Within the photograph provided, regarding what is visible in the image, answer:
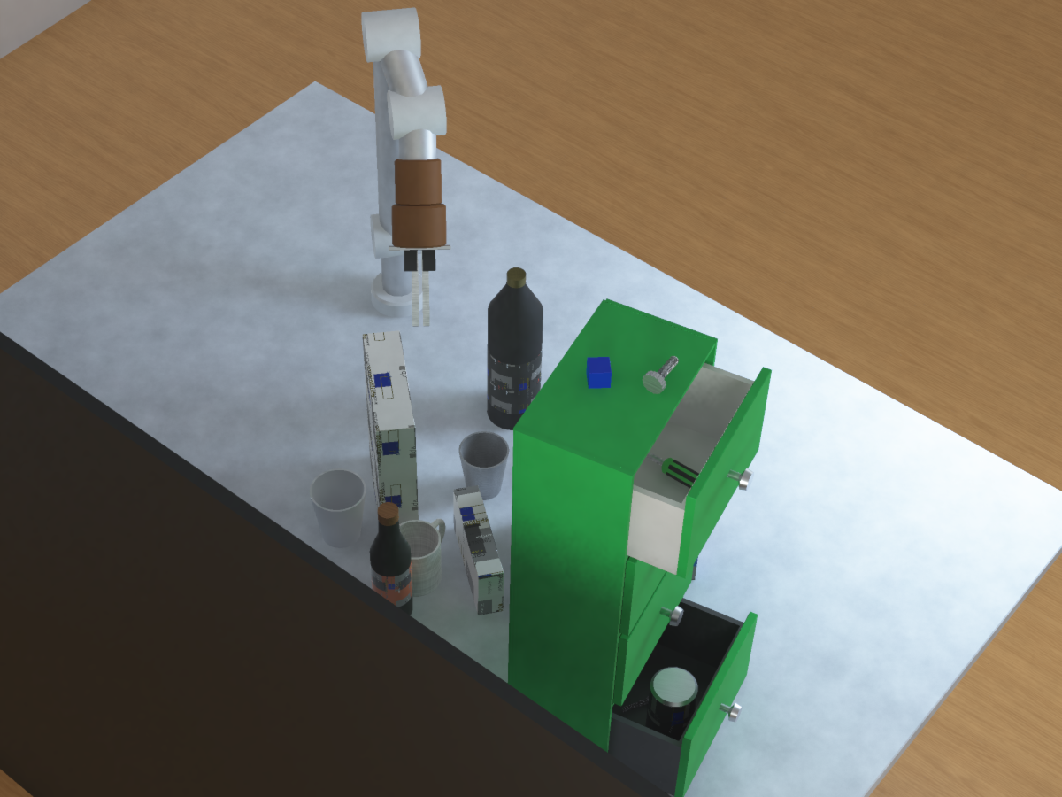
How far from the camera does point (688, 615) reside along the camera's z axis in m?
2.714

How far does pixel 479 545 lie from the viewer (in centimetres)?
280.8

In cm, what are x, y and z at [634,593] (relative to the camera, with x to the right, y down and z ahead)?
(13.1, 24.5, 236.1)

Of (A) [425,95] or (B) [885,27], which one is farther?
(B) [885,27]

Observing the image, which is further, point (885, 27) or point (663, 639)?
point (885, 27)

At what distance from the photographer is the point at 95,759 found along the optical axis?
10.404ft

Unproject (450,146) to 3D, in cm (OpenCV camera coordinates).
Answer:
(-21.0, -65.9, 491.2)

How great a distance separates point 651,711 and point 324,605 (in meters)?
0.603

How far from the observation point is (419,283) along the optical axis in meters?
3.278

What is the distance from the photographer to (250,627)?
2409mm

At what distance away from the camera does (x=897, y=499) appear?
9.880ft

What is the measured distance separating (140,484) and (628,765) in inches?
31.09

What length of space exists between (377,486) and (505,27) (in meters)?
2.695

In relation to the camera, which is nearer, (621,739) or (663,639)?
(621,739)

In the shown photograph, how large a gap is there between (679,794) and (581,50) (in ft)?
9.867

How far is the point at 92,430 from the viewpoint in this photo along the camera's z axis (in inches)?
93.47

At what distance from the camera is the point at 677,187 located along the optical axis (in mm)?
4821
